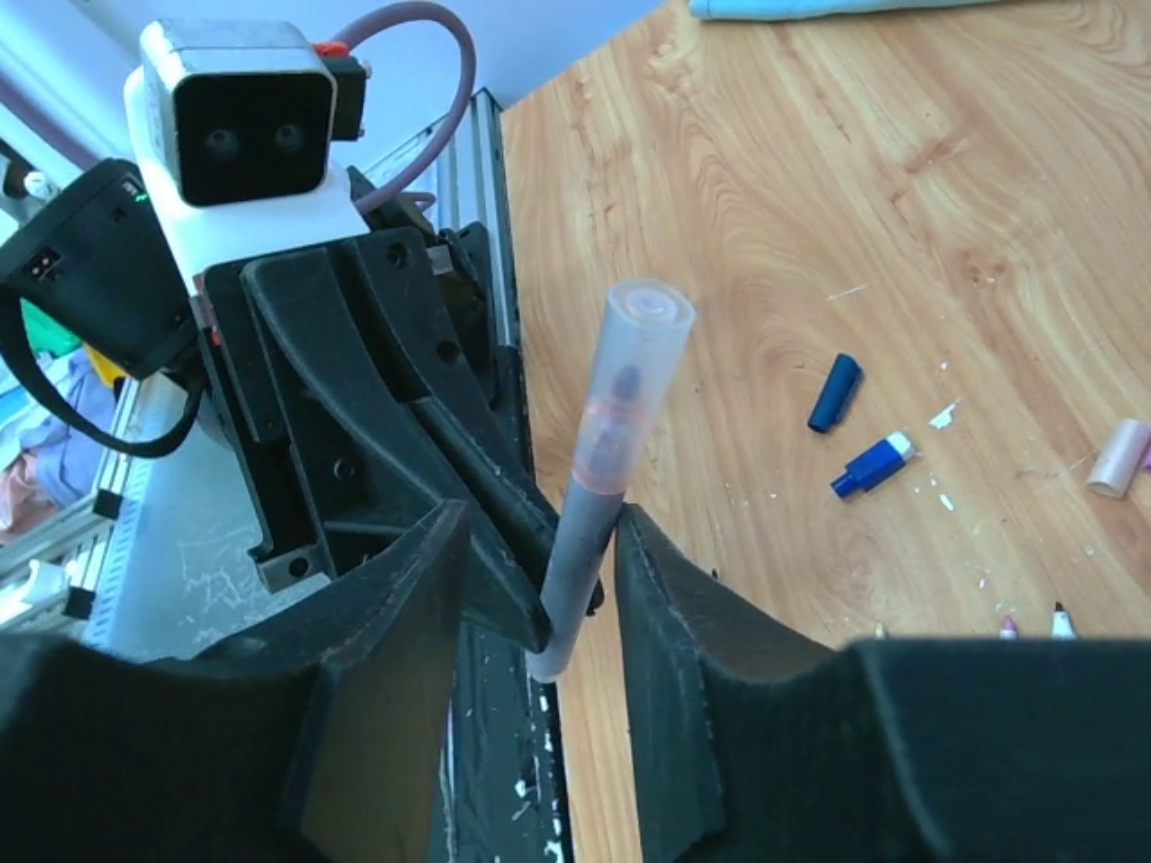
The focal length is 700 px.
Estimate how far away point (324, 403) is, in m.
0.178
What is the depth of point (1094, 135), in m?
0.349
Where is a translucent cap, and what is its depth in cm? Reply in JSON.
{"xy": [650, 319], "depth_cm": 10.4}
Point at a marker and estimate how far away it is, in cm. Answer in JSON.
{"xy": [1061, 621], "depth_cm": 26.4}
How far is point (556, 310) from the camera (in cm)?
51.0
